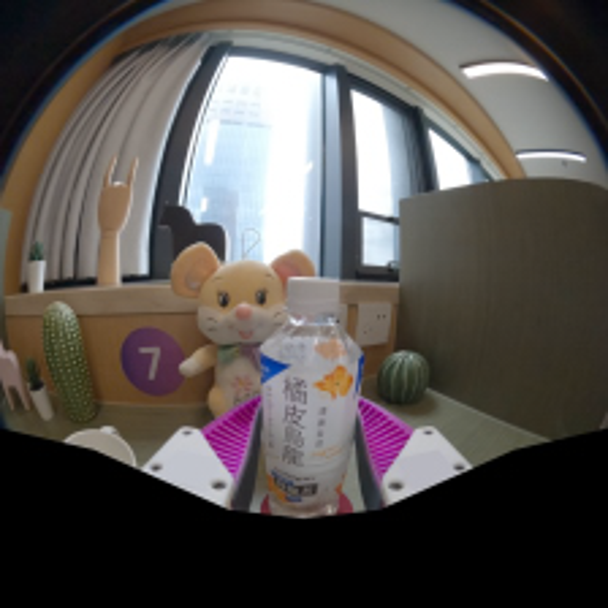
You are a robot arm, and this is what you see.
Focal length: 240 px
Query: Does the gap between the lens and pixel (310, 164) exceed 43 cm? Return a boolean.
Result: true
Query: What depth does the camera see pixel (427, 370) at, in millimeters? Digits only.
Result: 366
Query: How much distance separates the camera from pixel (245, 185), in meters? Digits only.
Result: 0.92
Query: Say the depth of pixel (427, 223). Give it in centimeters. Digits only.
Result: 40
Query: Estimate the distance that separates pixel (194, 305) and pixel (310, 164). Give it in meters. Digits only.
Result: 1.03
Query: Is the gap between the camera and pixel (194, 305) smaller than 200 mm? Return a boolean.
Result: false
